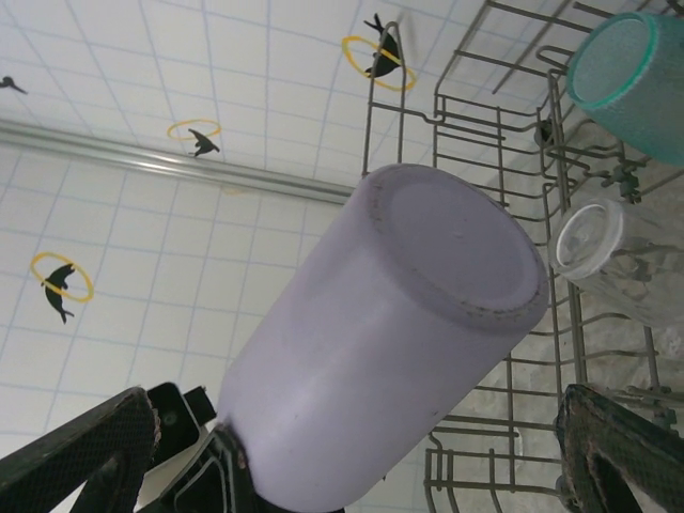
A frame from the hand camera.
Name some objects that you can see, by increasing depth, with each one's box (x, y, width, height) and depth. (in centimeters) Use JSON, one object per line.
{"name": "teal glass", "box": [568, 13, 116, 152], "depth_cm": 22.8}
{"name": "clear glass", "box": [549, 199, 135, 128], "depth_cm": 24.9}
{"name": "metal dish rack", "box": [363, 0, 321, 513], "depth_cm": 50.6}

